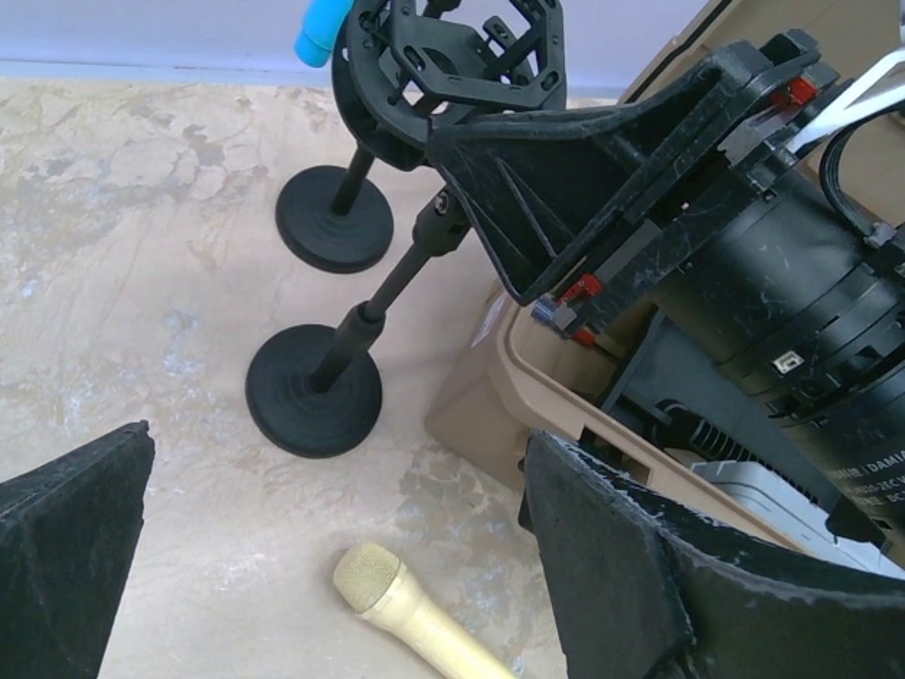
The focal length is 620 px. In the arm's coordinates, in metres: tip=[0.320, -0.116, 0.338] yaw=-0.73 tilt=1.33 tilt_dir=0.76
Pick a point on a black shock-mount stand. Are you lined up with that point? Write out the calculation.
Black shock-mount stand: at (314, 391)
Spot straight below the gripper: (217, 580)
Error right in the image: about 0.058 m
Error up in the image: about 0.139 m
Image right, in the arm's axes = (cos(yaw), sin(yaw)) = (cos(-0.73), sin(-0.73)) = (0.745, -0.667)
Image up, in the arm's axes = (-sin(yaw), cos(yaw)) = (0.667, 0.745)
Move = error right * image right + error up * image up = 0.058 * (0.745, -0.667) + 0.139 * (0.667, 0.745) = (0.136, 0.065) m
New position = tip + move = (0.320, -0.116) + (0.136, 0.065) = (0.456, -0.051) m
Length of the move = sqrt(0.136^2 + 0.065^2) = 0.151 m
Lined up (within 0.02 m)? 0.151 >= 0.02, so no
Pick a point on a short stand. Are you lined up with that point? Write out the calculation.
Short stand: at (335, 216)
Spot straight below the gripper: (217, 580)
Error right in the image: about 0.068 m
Error up in the image: about 0.306 m
Image right, in the arm's axes = (cos(yaw), sin(yaw)) = (cos(-0.73), sin(-0.73)) = (0.745, -0.667)
Image up, in the arm's axes = (-sin(yaw), cos(yaw)) = (0.667, 0.745)
Move = error right * image right + error up * image up = 0.068 * (0.745, -0.667) + 0.306 * (0.667, 0.745) = (0.255, 0.183) m
New position = tip + move = (0.320, -0.116) + (0.255, 0.183) = (0.575, 0.067) m
Length of the move = sqrt(0.255^2 + 0.183^2) = 0.314 m
Lined up (within 0.02 m)? 0.314 >= 0.02, so no
